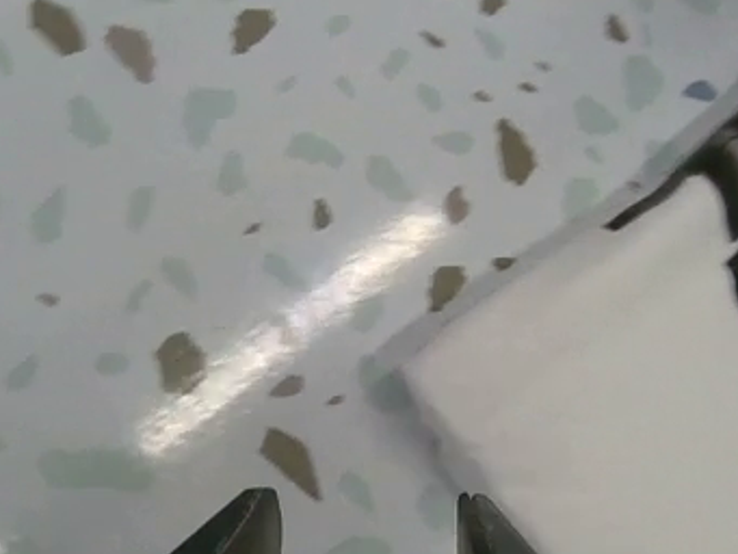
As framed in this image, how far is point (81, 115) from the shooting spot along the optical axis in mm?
270

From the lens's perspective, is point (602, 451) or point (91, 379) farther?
point (602, 451)

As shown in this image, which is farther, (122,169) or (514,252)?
(514,252)

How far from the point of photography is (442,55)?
1.022 ft

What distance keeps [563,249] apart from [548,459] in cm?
7.4

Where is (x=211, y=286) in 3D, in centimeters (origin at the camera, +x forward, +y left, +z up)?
(26.6, 4.9, -0.3)

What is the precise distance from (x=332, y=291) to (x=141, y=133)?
0.252 ft

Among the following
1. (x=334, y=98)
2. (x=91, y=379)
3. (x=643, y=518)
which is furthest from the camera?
(x=334, y=98)

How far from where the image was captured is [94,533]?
237 mm

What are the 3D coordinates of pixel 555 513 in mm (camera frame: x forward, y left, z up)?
(263, -60, -76)

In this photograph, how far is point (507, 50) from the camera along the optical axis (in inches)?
12.59

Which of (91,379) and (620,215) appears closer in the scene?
(91,379)

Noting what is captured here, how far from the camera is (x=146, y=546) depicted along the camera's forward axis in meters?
0.24

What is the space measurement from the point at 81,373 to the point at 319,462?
7.5cm

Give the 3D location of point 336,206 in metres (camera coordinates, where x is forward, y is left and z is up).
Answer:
(0.285, 0.011, 0.023)

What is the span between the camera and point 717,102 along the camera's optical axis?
342 millimetres

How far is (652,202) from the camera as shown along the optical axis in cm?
29.5

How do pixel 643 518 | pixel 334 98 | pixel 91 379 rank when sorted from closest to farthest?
1. pixel 91 379
2. pixel 643 518
3. pixel 334 98

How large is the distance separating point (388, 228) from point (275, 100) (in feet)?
0.18

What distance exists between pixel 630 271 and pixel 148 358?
0.16 meters

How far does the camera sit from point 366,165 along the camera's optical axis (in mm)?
292

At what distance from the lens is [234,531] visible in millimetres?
117
